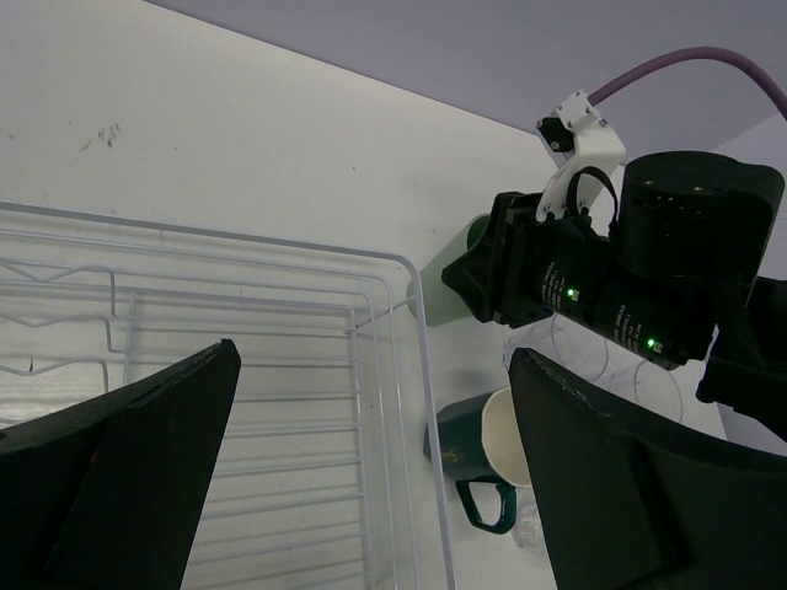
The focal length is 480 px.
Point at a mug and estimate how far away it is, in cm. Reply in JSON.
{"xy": [482, 451], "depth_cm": 38.6}
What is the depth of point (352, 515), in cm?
42.4
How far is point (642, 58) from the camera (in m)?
0.623
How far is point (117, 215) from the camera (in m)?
0.414
